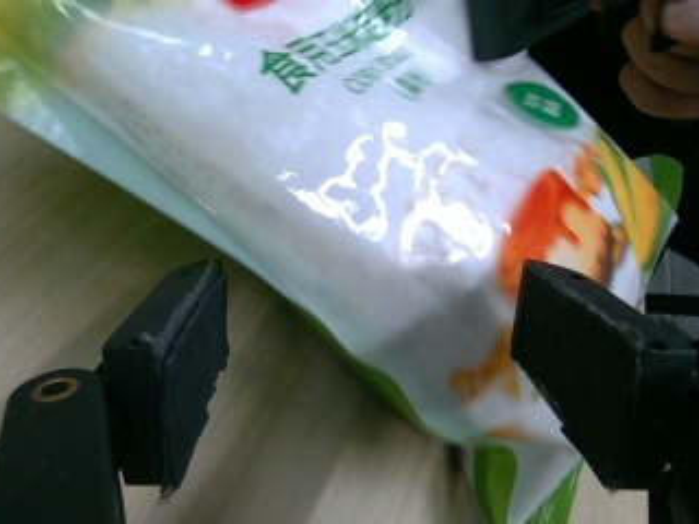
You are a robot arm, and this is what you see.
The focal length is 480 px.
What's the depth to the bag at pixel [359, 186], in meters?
0.109 meters

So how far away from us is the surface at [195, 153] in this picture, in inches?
4.0 inches

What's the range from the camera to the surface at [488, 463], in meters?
0.123 meters

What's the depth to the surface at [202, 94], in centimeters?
10.3 centimeters

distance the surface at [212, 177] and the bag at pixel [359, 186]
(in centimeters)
3.3 centimeters

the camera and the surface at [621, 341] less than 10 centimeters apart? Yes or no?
yes

